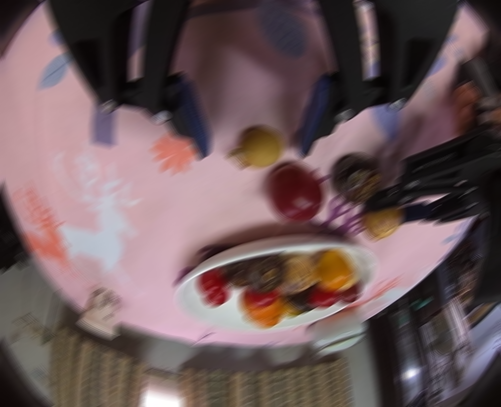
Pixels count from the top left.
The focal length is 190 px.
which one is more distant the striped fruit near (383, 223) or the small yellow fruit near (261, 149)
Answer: striped fruit
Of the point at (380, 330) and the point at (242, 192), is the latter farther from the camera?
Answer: no
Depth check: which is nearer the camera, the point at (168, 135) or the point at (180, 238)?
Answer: point at (168, 135)
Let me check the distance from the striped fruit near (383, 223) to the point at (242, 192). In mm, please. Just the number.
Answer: 132
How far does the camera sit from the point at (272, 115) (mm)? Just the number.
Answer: 117
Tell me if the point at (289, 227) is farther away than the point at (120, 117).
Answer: yes
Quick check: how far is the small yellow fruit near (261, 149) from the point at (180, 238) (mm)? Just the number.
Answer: 122
